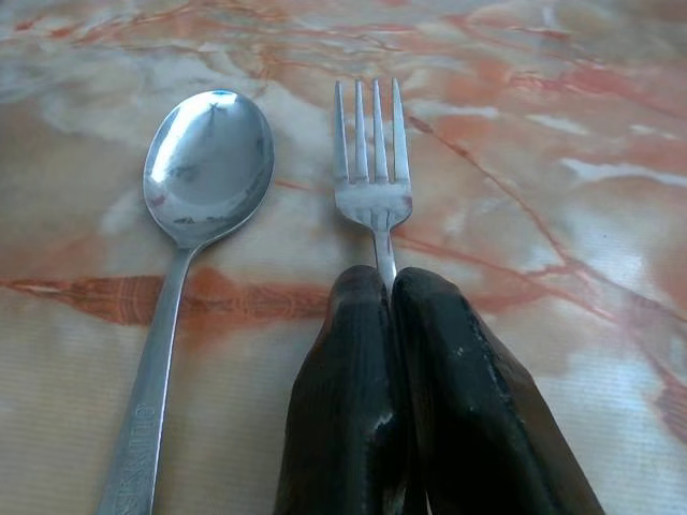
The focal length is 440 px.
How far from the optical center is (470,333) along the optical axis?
0.231 ft

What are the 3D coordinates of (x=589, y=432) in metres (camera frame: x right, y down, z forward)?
(0.051, 0.038, 0.092)

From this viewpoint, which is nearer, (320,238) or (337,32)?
(320,238)

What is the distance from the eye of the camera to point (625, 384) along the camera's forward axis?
0.327 feet

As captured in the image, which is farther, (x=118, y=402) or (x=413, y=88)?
(x=413, y=88)

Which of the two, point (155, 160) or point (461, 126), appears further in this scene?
point (461, 126)

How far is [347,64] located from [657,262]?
0.146 m

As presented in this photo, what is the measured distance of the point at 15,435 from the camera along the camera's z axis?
9.1 cm

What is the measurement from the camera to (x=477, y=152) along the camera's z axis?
15.5cm

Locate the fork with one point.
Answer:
(374, 199)

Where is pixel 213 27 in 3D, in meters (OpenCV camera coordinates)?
(-0.070, -0.118, 0.224)

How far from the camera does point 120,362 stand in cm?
10.2

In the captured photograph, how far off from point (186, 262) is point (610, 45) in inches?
8.81

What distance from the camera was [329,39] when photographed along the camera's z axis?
0.709ft

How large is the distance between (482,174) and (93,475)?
0.134 metres

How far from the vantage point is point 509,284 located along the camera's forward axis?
4.62 inches

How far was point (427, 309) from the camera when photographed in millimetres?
77

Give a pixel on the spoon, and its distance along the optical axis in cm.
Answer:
(205, 161), 12.6 cm

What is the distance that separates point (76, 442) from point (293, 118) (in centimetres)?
12.5
